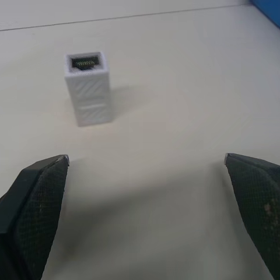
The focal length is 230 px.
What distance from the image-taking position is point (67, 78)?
9.3cm

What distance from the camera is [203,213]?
0.310 feet

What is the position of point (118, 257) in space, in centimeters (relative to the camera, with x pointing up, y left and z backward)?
(-4.2, 0.8, -8.2)

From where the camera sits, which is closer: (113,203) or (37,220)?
(37,220)

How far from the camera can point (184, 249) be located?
86 millimetres

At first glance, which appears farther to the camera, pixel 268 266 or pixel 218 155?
pixel 218 155

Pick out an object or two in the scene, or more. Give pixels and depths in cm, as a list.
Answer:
- white coupler (88, 87): 9.9 cm

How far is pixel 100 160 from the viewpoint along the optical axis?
10.6 centimetres

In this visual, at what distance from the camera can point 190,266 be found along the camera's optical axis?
82 millimetres

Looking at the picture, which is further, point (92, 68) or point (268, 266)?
point (92, 68)

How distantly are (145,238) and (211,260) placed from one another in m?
0.025

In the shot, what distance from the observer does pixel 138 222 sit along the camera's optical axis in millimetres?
90

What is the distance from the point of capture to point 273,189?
6.9cm

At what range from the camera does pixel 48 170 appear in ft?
0.250

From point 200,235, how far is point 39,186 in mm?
62

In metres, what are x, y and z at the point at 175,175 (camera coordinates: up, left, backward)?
(-0.016, -0.015, -0.103)
